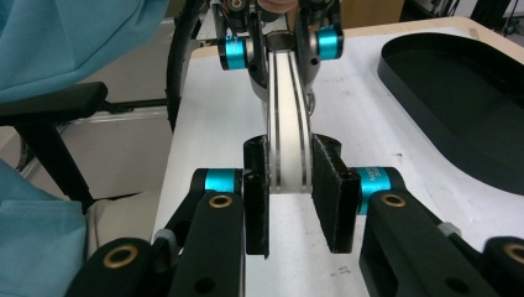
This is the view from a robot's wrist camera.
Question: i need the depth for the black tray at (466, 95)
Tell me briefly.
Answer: 35.4 cm, roughly.

